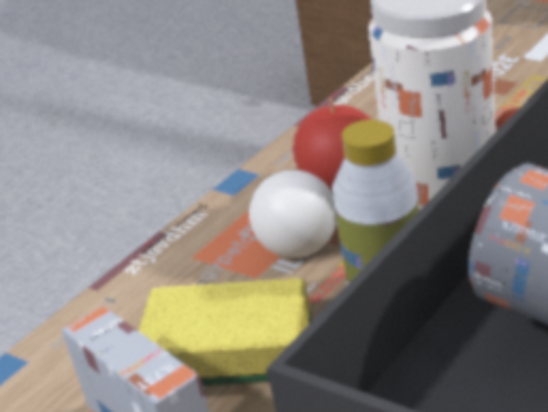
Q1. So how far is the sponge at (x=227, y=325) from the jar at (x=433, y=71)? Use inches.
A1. around 7.7 inches

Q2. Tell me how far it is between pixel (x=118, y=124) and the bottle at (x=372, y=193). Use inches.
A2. around 73.5 inches

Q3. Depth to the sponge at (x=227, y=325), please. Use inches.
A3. around 24.9 inches

